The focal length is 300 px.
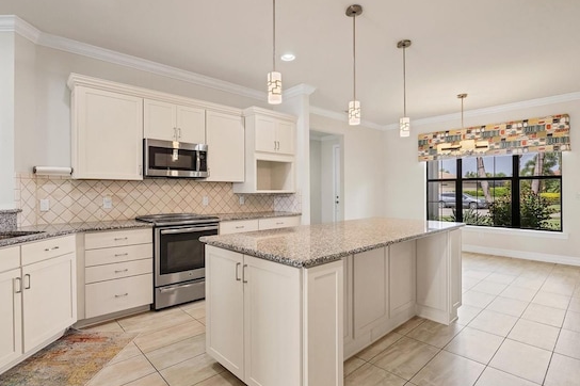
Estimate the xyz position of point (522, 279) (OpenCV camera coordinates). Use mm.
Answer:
(3105, 1166, 4203)

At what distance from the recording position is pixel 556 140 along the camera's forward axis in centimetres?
497

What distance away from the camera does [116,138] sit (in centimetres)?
293

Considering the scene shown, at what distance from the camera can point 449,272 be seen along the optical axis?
282cm

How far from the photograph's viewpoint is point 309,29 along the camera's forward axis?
2.84m

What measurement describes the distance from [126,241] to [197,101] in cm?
177

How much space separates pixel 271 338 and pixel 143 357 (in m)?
1.21

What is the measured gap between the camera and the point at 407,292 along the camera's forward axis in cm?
289

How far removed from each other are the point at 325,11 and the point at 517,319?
10.9 feet

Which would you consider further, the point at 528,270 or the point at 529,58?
the point at 528,270

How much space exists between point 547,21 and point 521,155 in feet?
10.7

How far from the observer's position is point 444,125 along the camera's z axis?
20.5ft

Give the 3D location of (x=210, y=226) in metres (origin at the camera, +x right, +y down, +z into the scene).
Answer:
(-0.90, 0.38, 3.32)

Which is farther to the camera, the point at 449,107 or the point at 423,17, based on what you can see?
the point at 449,107

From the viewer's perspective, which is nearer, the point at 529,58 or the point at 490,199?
the point at 529,58

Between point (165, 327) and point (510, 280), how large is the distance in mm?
4312

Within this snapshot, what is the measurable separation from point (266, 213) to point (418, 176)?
3.88 m

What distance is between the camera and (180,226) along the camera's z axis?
10.2ft

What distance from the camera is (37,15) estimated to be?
8.03 ft

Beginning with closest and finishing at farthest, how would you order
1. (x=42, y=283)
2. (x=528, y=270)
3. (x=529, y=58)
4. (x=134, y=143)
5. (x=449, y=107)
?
(x=42, y=283) → (x=134, y=143) → (x=529, y=58) → (x=528, y=270) → (x=449, y=107)

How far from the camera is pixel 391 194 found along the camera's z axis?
22.8 feet

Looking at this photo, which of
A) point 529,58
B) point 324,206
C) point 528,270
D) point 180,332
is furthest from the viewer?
point 324,206

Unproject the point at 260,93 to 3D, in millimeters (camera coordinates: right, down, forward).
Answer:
(-453, -1497, 4513)
